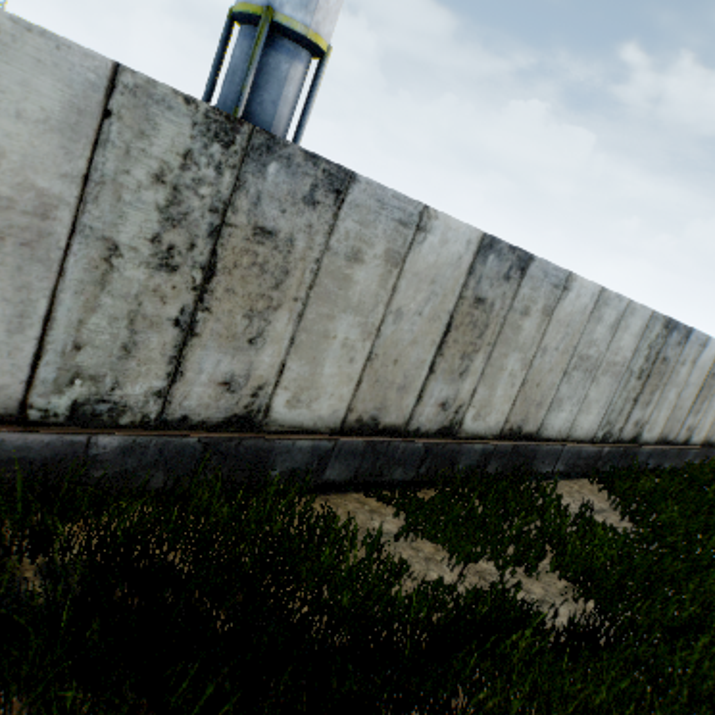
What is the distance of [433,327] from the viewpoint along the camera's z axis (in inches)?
315

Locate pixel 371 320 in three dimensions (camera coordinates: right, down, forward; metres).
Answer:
(0.17, -0.45, 7.20)

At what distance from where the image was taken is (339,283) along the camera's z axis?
665 cm

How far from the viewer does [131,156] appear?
474 centimetres

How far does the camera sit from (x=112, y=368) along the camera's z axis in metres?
5.34

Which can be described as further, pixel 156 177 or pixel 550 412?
pixel 550 412

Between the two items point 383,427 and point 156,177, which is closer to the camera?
point 156,177

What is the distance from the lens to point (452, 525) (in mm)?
8096

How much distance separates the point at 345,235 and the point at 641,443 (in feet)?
37.0

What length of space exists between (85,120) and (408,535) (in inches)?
216

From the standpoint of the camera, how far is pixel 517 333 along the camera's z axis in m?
9.38

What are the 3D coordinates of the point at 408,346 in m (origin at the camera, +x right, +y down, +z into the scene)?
(0.65, -0.14, 7.83)

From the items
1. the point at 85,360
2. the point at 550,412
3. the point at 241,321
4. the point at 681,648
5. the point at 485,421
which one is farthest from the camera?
the point at 550,412

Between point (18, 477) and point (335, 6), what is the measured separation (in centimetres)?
2490

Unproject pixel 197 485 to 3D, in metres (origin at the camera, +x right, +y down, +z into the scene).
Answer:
(-1.68, 1.33, 6.44)

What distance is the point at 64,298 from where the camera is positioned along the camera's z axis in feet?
15.9

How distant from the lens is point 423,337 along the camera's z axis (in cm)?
795

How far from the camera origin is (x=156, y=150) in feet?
15.9

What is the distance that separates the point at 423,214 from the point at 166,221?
311 cm

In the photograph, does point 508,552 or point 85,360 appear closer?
point 85,360

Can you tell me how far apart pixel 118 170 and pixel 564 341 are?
788cm

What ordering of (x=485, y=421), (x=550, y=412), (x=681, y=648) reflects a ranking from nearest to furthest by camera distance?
(x=681, y=648)
(x=485, y=421)
(x=550, y=412)

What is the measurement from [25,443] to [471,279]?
5.52m
